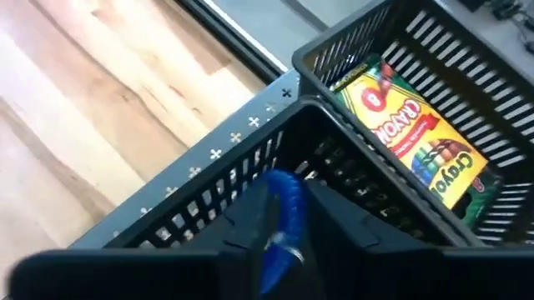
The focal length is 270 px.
the basket near (473,87) left/right from fingers - Right by 12.3 cm
vertical error from the tool axis to the basket near (473,87), wrist view - Up by 3.2 cm
forward distance from fingertips along the tool axis to the basket near (473,87) - 8.0 cm
